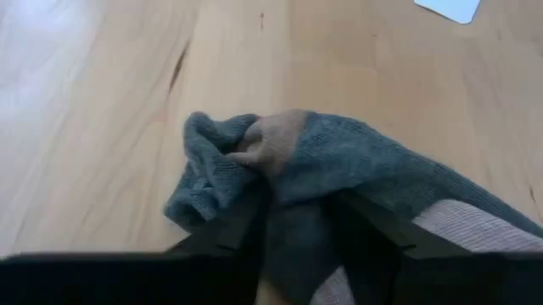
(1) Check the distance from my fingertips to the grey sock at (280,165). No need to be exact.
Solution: Estimated at 0.02 m.
